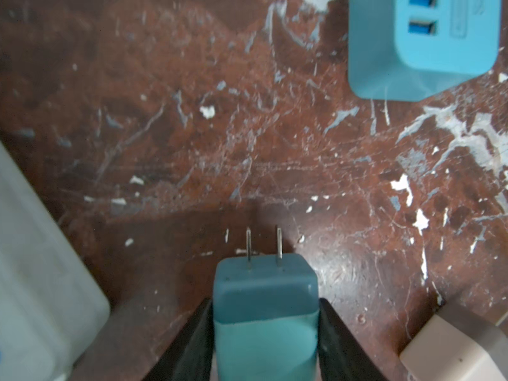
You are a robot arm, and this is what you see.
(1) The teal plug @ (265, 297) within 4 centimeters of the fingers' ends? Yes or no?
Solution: Yes.
